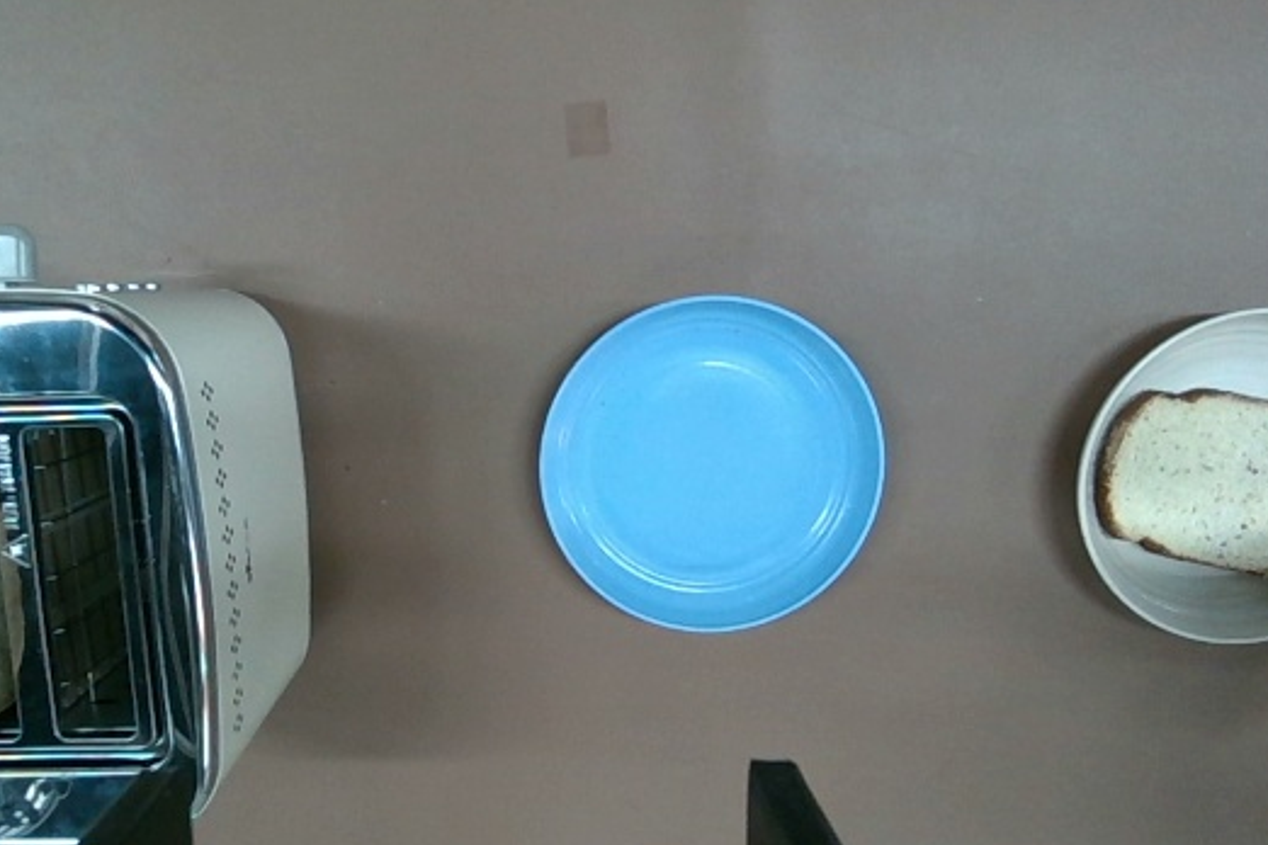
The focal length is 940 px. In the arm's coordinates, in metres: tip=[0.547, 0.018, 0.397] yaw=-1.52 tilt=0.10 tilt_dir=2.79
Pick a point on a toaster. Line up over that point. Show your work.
Toaster: pixel (125, 418)
Where the gripper would land: (542, 416)
Error right in the image ~ -0.165 m
Error up in the image ~ 0.031 m
Image right, in the arm's axes = (cos(yaw), sin(yaw)) = (cos(-1.52), sin(-1.52)) = (0.051, -0.999)
Image up, in the arm's axes = (-sin(yaw), cos(yaw)) = (0.999, 0.051)
Move = error right * image right + error up * image up = -0.165 * (0.051, -0.999) + 0.031 * (0.999, 0.051) = (0.023, 0.166) m
New position = tip + move = (0.547, 0.018) + (0.023, 0.166) = (0.570, 0.184) m
Distance to move = sqrt(0.023**2 + 0.166**2) = 0.168 m
Already lined up (within 0.02 m)? 0.168 >= 0.02, so no
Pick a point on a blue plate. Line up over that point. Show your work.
Blue plate: pixel (712, 433)
Where the gripper would land: (542, 416)
Error right in the image ~ 0.100 m
Error up in the image ~ -0.012 m
Image right, in the arm's axes = (cos(yaw), sin(yaw)) = (cos(-1.52), sin(-1.52)) = (0.051, -0.999)
Image up, in the arm's axes = (-sin(yaw), cos(yaw)) = (0.999, 0.051)
Move = error right * image right + error up * image up = 0.100 * (0.051, -0.999) + (-0.012) * (0.999, 0.051) = (-0.007, -0.101) m
New position = tip + move = (0.547, 0.018) + (-0.007, -0.101) = (0.540, -0.083) m
Distance to move = sqrt((-0.007)**2 + (-0.101)**2) = 0.101 m
Already lined up (within 0.02 m)? 0.101 >= 0.02, so no
